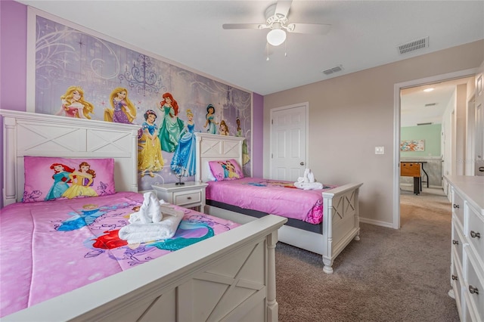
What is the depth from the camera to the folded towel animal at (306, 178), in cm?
254.6
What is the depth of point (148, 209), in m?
1.159
